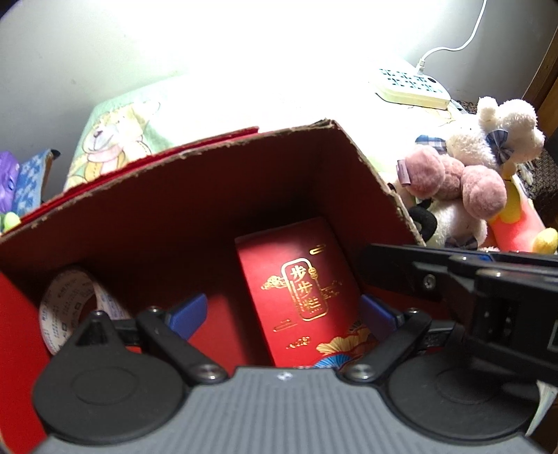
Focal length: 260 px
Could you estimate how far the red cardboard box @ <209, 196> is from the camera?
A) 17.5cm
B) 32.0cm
A
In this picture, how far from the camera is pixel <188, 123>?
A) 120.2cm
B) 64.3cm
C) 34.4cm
C
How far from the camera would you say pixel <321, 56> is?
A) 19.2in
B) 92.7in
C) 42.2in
A
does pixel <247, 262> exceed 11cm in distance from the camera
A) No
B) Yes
B
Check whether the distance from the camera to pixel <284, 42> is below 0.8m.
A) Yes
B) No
A
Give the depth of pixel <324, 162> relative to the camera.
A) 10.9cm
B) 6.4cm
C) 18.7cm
C
